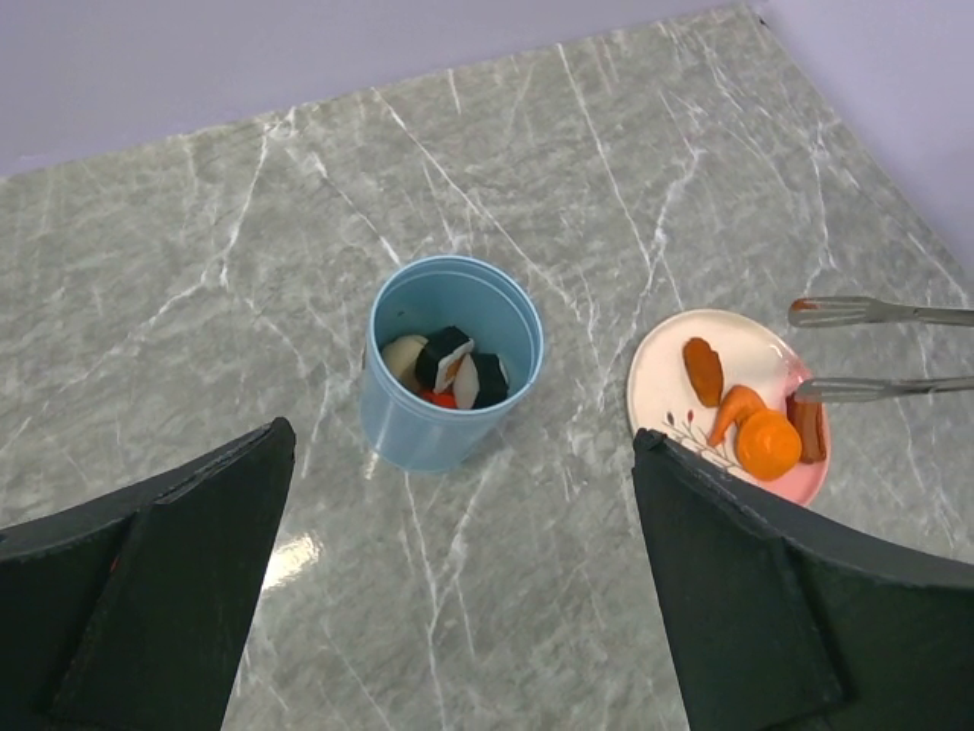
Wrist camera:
gripper-closest of the lunch box at (411,434) and the orange round at (769,443): the lunch box
